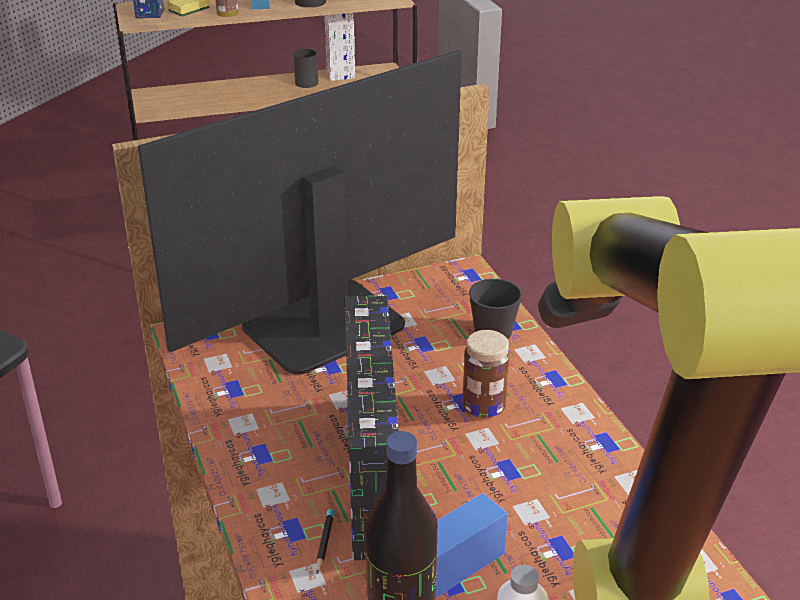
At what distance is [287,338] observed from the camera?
1730 millimetres

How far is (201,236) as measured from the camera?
1.536 meters

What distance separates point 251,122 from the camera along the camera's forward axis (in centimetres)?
149.9

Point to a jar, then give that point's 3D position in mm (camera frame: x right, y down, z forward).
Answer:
(485, 373), at (118, 101, 1538)

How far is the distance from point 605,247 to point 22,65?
3670 millimetres

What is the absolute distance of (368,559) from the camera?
3.862 feet

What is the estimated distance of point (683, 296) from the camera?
2.721 feet

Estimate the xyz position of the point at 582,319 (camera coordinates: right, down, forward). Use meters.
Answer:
(0.228, 0.024, 1.396)

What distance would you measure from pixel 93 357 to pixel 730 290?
2540mm

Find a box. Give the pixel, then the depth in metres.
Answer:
(368,406), 1.323 metres

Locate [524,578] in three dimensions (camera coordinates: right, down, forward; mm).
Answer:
(133, 298, 1197)

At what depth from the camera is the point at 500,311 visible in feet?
5.537

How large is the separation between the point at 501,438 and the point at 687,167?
8.814 ft

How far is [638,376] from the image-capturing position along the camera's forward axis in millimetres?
3015

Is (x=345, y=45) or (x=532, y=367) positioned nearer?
(x=532, y=367)

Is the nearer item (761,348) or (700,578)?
(761,348)

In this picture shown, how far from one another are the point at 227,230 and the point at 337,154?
0.648 ft

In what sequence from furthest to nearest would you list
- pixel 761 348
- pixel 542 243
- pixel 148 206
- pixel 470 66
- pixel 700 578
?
pixel 470 66
pixel 542 243
pixel 148 206
pixel 700 578
pixel 761 348

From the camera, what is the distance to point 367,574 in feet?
3.924
